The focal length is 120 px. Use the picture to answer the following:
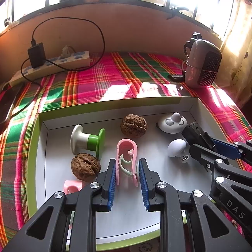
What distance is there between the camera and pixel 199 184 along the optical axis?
0.385 ft

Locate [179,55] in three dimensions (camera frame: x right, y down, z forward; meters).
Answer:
(0.236, -0.318, 0.431)

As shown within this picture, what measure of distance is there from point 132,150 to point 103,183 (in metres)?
0.051

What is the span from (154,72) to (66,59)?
23.5 cm

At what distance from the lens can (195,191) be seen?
63mm

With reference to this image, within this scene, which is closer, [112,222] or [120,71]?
[112,222]

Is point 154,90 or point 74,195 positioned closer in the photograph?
point 74,195

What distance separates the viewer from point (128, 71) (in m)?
0.272

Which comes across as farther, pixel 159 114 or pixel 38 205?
pixel 159 114

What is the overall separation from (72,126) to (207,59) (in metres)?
0.296

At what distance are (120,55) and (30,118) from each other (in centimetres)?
32.3

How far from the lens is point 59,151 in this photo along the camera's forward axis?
0.421 ft

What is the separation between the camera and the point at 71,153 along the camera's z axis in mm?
129

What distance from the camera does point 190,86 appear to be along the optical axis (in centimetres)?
25.5

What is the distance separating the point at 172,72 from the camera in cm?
30.8

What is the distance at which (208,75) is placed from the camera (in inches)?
8.87

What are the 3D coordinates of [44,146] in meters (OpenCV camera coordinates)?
(-0.103, 0.025, 0.123)
